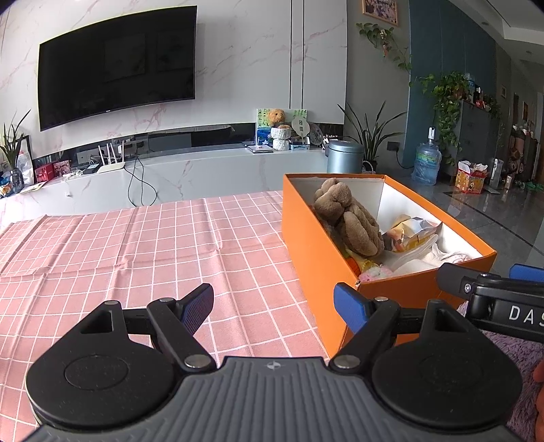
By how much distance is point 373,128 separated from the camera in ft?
6.456

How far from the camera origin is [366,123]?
5.859ft

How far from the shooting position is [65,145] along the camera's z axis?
134.0cm

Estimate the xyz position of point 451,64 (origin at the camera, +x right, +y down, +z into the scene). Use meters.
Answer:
(1.918, -1.770, 1.811)

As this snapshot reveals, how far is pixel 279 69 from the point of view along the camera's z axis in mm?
1564

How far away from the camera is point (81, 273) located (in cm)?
35.1

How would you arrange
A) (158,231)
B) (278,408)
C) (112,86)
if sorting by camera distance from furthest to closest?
(112,86), (158,231), (278,408)

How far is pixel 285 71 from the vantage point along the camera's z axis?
1.583 m

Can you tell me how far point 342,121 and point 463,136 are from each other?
1365 mm

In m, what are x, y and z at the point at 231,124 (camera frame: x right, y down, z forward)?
(-0.305, -0.730, 1.678)

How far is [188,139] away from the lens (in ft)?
5.391

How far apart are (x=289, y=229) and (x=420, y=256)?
0.204 meters

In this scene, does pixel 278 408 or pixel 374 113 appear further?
pixel 374 113

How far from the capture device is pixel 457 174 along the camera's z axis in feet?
6.799

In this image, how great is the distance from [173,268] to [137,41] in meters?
1.615

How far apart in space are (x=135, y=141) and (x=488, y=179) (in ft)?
11.741

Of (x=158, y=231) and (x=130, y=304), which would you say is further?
(x=158, y=231)

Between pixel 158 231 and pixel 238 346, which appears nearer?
pixel 238 346

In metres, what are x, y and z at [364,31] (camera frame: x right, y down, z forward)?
(0.751, -1.629, 1.546)

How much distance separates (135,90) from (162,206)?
123.6 centimetres

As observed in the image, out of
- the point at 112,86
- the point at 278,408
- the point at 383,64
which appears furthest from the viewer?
the point at 383,64

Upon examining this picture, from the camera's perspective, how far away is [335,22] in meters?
1.454

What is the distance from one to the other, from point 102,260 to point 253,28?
175.4 centimetres
